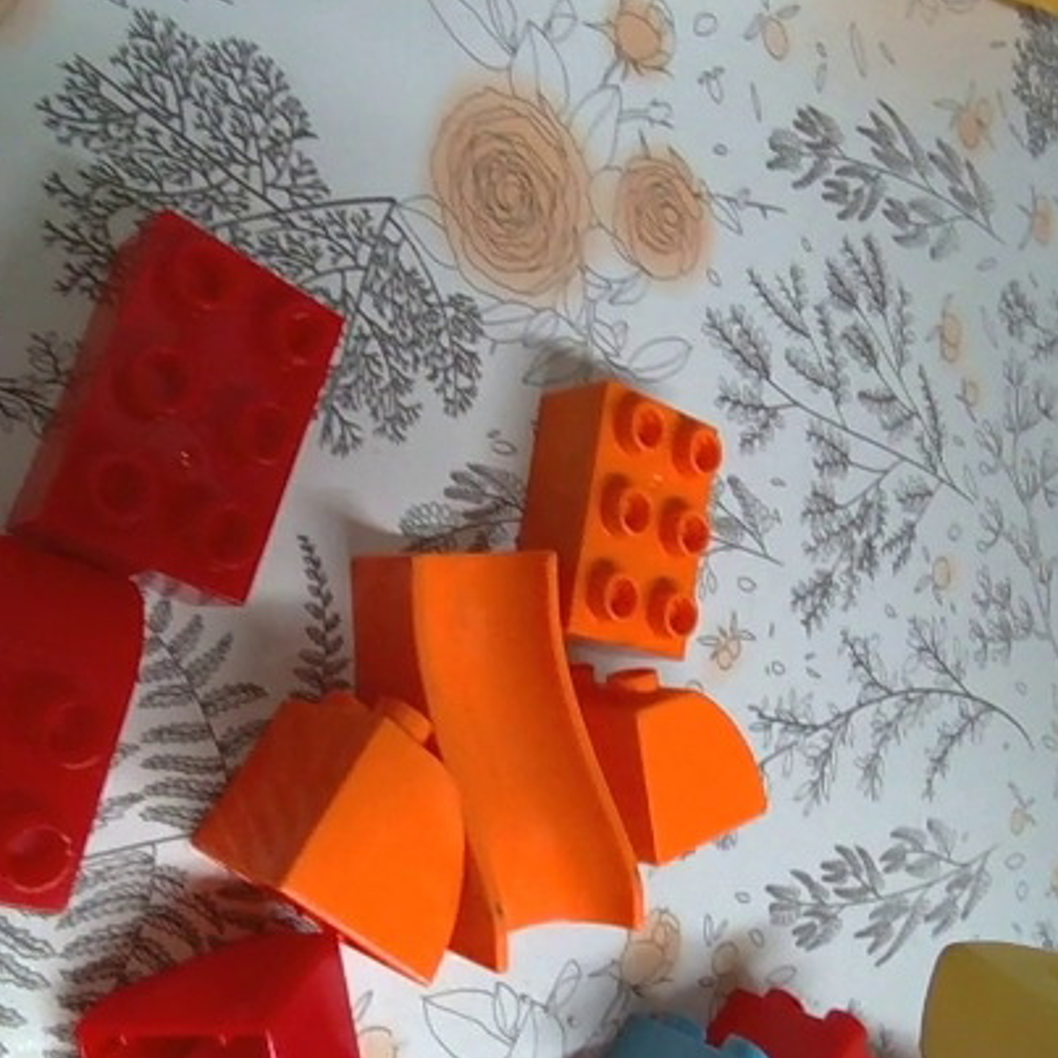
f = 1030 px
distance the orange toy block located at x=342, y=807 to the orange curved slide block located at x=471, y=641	4.3 centimeters.
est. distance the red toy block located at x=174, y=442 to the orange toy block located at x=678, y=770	10.4 centimeters.
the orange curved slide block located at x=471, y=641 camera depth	17.5 centimeters.
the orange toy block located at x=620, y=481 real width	3.5 centimeters.
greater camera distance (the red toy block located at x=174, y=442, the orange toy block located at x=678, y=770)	The orange toy block.
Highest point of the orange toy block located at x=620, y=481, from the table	2.3 centimeters.
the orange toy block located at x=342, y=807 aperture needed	3.8 centimeters.
